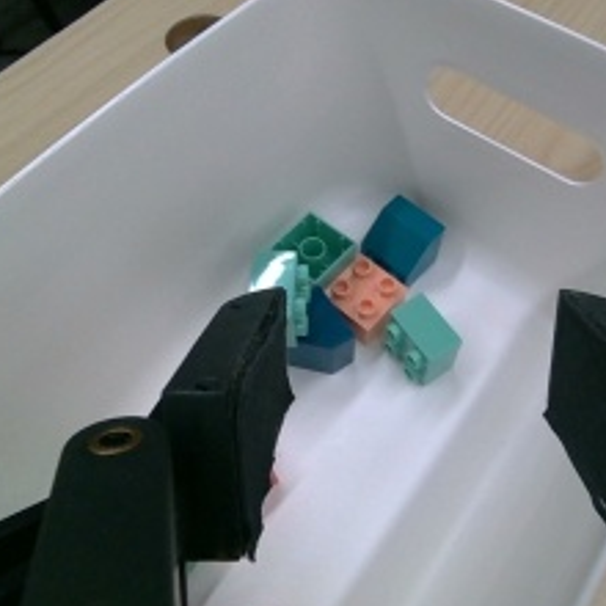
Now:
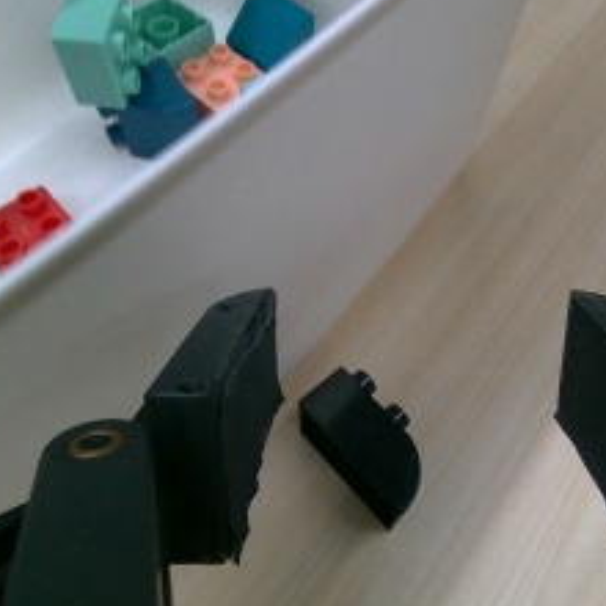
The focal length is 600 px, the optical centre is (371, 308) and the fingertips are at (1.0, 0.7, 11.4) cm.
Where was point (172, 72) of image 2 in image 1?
[324, 295]
